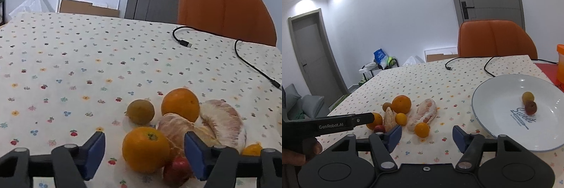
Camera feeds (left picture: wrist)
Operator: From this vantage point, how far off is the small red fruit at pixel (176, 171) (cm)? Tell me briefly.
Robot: Looks like 16.5 cm.
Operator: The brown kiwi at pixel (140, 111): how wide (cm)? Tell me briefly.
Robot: Looks like 2.8 cm.
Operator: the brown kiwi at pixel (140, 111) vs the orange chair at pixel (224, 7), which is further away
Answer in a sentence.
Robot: That's the orange chair.
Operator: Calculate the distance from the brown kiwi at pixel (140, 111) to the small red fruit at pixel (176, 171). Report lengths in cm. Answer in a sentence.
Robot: I'd say 7.5 cm.
